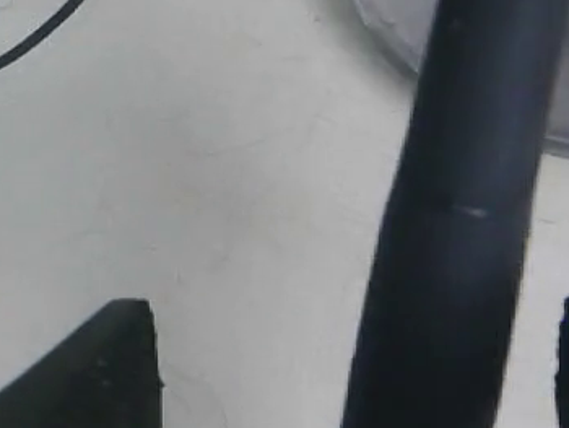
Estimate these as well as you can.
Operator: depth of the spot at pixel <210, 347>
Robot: 0.106 meters
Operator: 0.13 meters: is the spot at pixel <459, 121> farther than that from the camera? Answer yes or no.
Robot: No
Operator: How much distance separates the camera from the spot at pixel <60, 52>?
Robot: 0.331 meters
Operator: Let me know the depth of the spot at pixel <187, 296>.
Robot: 0.271 meters
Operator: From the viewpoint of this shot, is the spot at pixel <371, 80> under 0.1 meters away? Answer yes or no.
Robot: No
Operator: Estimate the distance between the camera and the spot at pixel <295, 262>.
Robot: 0.247 meters
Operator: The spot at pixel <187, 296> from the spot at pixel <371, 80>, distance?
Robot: 0.094 meters
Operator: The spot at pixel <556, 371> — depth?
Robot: 0.093 meters
